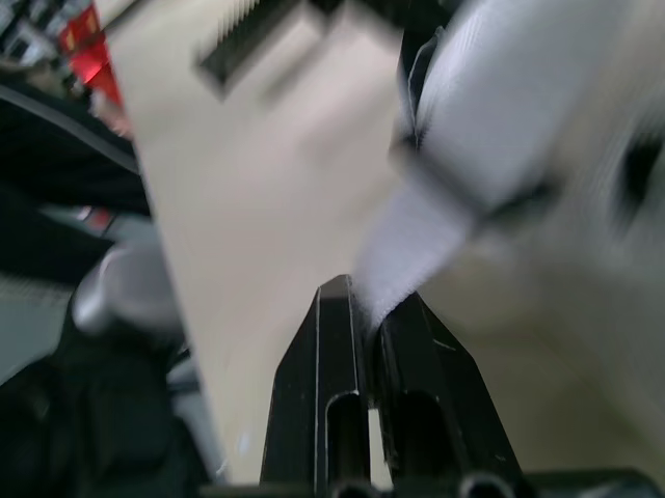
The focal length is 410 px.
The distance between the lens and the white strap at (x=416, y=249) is 70 mm.
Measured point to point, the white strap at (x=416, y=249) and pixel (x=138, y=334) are 289 mm apart.
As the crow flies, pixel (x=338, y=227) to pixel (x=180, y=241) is 79 mm.
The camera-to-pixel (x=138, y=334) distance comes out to 302 mm.
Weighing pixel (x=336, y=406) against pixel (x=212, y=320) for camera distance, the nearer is pixel (x=336, y=406).
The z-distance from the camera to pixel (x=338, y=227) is 143 mm.
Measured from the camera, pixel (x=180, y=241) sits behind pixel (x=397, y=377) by 116 mm.
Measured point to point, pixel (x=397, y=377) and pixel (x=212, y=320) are 111 mm apart.
